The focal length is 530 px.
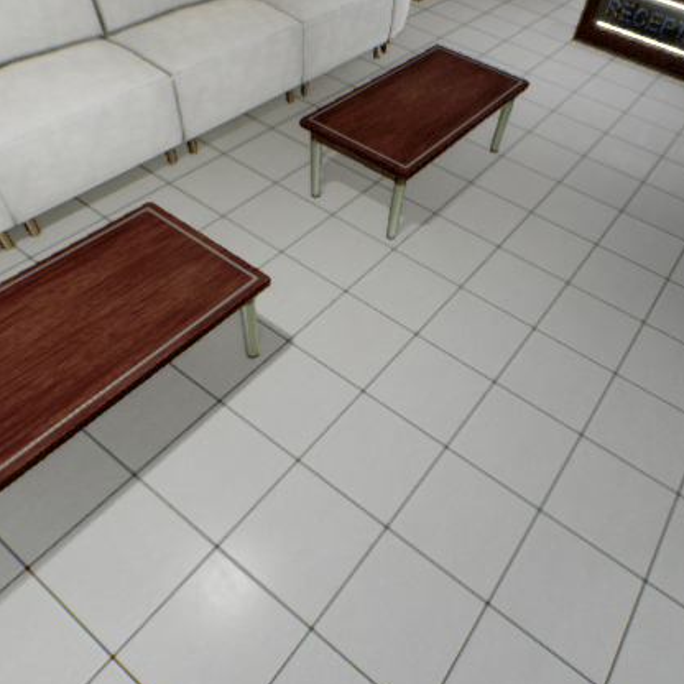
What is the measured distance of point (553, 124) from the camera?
14.9ft

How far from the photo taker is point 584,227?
366 cm

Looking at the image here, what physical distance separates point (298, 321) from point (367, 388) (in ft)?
1.88

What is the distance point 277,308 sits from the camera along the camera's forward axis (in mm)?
2992

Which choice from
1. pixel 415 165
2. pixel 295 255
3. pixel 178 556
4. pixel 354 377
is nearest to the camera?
pixel 178 556

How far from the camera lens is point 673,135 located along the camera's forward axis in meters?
4.58

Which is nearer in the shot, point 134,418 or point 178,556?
point 178,556

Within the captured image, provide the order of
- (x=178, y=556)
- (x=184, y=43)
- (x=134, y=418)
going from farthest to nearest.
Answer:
(x=184, y=43), (x=134, y=418), (x=178, y=556)

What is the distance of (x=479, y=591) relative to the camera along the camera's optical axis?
2.08 metres

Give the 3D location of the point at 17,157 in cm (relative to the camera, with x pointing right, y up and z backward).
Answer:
(-168, 95, -286)

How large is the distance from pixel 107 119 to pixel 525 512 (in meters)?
3.10

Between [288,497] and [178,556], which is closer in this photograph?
[178,556]

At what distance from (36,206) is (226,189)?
112 centimetres

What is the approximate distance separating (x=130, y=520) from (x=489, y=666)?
1534 mm

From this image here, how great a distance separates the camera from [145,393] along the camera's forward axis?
259 cm

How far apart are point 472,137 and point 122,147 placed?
2636 millimetres

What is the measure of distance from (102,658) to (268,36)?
382 cm

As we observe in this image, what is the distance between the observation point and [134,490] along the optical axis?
2.27 metres

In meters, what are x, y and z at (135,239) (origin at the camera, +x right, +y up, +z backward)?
(-0.94, 0.47, -2.48)

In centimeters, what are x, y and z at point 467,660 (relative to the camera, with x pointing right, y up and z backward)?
(48, -121, -192)

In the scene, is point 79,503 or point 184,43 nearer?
point 79,503

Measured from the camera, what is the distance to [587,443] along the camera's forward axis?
100 inches

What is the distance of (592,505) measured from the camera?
92.0 inches
